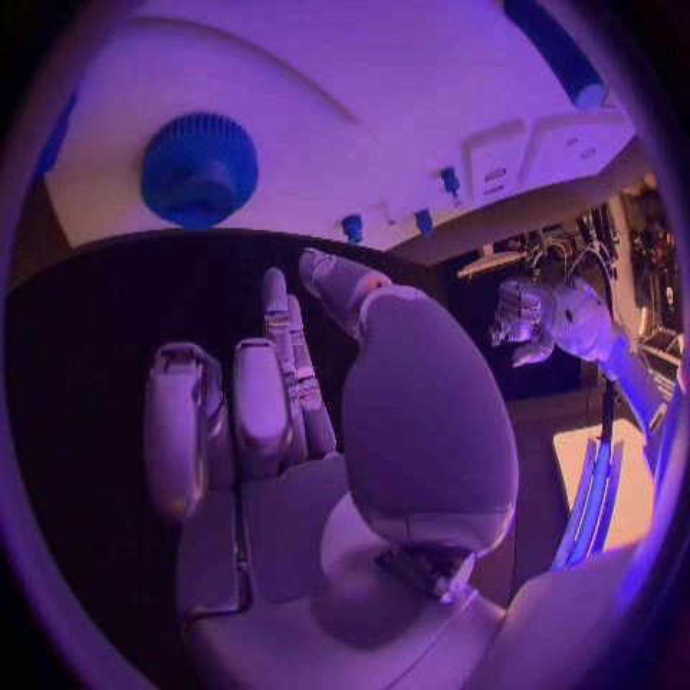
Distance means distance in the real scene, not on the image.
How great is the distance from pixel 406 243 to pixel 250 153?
0.306m

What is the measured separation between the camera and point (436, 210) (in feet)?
0.678

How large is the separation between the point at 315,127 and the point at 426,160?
92 mm

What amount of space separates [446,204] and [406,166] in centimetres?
11.3

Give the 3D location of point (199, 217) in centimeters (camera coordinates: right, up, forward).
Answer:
(-7.3, 5.3, 7.6)

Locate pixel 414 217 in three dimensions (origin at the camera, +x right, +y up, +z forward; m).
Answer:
(0.096, 0.131, 0.219)

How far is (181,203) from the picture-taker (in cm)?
6.2

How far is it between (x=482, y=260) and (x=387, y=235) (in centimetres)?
138.1

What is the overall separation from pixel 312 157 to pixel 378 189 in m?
0.073

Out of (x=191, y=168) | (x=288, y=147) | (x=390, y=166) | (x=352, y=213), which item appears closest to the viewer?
(x=191, y=168)

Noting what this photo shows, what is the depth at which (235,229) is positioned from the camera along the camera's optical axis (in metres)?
0.134

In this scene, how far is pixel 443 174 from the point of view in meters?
0.131

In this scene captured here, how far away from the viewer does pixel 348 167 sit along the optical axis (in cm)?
11.0

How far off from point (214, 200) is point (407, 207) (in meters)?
0.191

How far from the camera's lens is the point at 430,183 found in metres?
0.147

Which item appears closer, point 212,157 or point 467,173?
point 212,157

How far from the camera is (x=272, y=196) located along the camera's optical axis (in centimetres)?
11.6

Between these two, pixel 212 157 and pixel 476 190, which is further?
pixel 476 190

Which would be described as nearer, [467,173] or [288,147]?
[288,147]

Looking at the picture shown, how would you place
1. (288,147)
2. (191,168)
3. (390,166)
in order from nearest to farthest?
(191,168)
(288,147)
(390,166)

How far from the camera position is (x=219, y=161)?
6.0cm

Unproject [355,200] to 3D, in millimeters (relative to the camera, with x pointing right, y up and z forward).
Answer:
(14, 102, 154)

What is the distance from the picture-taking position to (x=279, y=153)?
8.3cm
